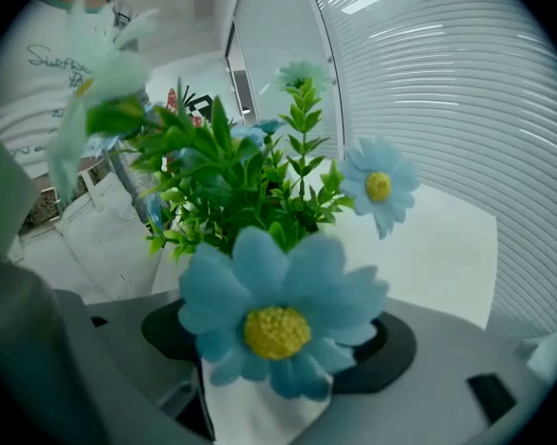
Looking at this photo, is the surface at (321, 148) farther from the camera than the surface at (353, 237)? Yes
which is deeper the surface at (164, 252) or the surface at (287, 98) The surface at (287, 98)
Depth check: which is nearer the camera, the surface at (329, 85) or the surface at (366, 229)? The surface at (366, 229)
